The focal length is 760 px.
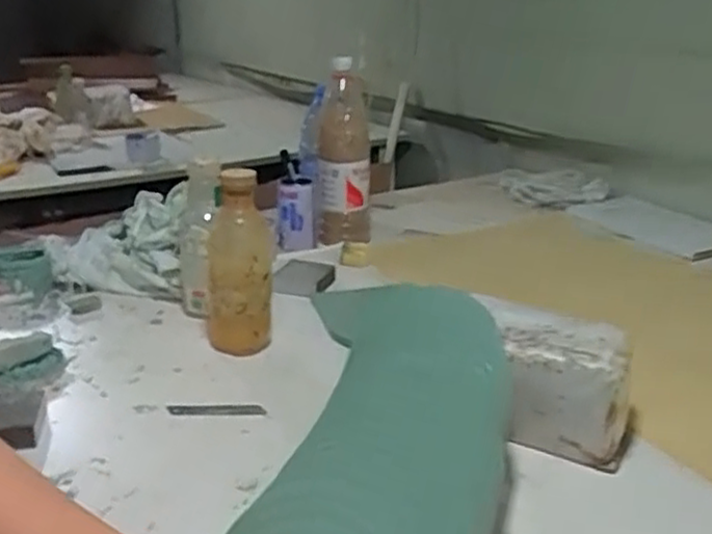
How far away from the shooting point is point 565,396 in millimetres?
680

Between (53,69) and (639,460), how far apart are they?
2.363 m

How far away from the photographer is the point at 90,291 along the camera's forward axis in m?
1.043

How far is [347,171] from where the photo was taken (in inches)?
49.51

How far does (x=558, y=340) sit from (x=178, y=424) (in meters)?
0.378

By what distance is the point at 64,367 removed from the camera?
855 millimetres

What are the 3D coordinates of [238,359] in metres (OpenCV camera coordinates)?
(-0.138, 0.109, 0.891)

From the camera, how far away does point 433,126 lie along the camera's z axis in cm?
203.9

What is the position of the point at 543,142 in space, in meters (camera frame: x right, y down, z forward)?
(0.422, -0.281, 1.740)

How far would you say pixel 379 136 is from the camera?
2.201 meters

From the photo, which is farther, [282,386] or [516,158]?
[516,158]

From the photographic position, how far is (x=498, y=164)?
1862 mm

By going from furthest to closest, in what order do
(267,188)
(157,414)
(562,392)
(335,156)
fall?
(267,188) → (335,156) → (157,414) → (562,392)

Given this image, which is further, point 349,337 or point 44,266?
point 44,266

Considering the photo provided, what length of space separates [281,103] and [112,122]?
0.666 metres

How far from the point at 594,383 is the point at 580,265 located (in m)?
0.572

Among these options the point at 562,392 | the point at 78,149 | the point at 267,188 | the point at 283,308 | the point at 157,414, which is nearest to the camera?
the point at 562,392

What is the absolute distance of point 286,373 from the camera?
34.77 inches

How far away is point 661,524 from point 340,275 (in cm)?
61.1

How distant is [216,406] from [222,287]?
151 mm

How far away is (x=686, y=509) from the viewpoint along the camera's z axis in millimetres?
645

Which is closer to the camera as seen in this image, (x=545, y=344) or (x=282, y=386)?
(x=545, y=344)

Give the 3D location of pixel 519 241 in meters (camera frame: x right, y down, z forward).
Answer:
(0.283, -0.044, 1.335)
